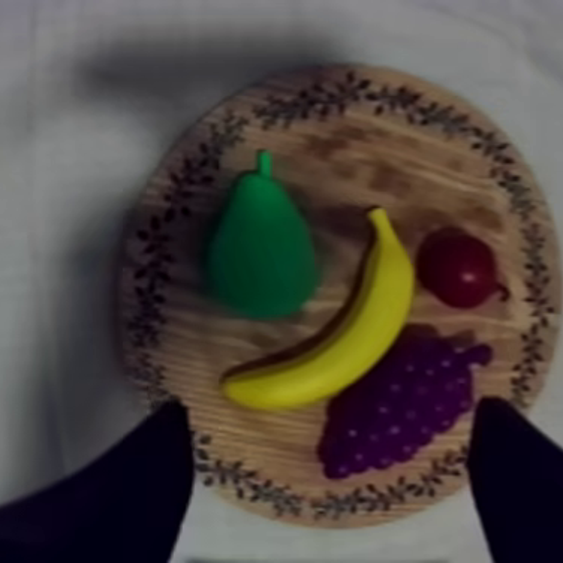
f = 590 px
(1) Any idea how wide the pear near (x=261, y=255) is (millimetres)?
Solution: ~57 millimetres.
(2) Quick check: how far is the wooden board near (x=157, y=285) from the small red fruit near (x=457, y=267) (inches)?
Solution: ~7.1 inches.
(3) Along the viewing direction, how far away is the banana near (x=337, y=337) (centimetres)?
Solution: ~34.3 centimetres.
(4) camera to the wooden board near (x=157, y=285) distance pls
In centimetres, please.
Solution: ~32.6 centimetres.
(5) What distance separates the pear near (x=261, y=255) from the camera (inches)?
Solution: ~12.1 inches.
